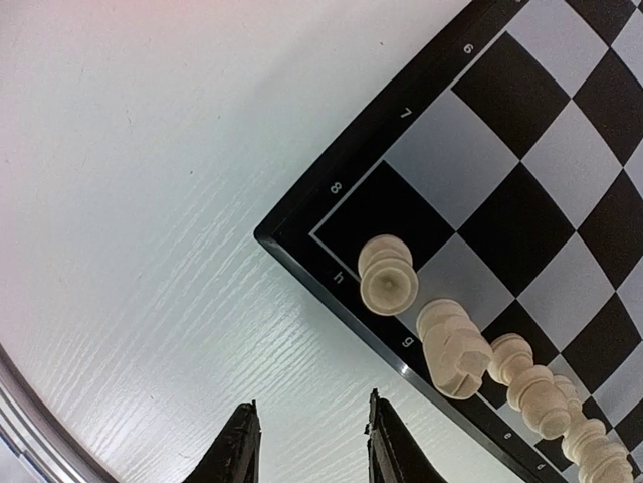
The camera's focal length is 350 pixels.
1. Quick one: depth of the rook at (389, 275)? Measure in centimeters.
~7.6 cm.
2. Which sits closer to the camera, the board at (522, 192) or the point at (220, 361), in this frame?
The board at (522, 192).
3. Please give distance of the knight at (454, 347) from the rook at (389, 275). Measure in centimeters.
~2.4 cm.
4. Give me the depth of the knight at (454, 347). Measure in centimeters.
~7.5 cm.
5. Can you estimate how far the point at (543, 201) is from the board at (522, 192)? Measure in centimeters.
~0.8 cm.
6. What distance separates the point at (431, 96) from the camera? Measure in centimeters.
~9.5 cm.
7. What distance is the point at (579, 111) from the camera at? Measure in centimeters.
~8.6 cm.
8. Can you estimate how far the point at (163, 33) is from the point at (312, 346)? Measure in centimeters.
~14.5 cm.
